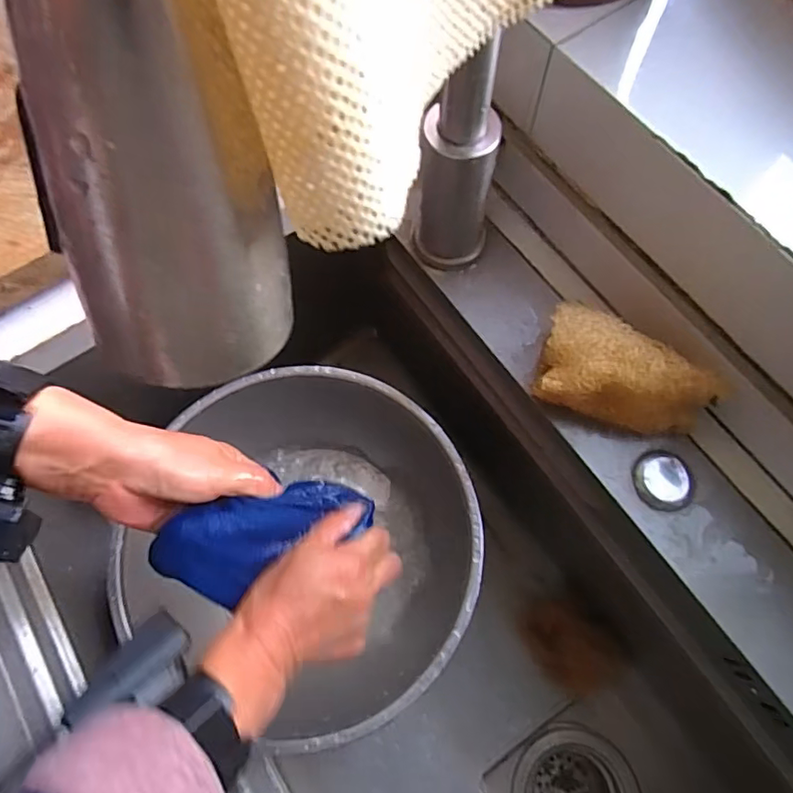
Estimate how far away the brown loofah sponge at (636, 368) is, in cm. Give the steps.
Edges: (547, 336), (717, 400)
True size ≈ 11.7 cm
Size in the image = √((717 − 547)² + (400 − 336)²) = 182 px
Focal length ≈ 540 px
Distance = focal length × true size / size in the image = 540 × 11.7 / 182 = 34.7 cm
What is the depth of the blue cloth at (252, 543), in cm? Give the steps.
Edges: (148, 561), (373, 504)
True size ≈ 15.8 cm
Size in the image = √((373 − 148)² + (561 − 504)²) = 232 px
Distance = focal length × true size / size in the image = 540 × 15.8 / 232 = 36.8 cm
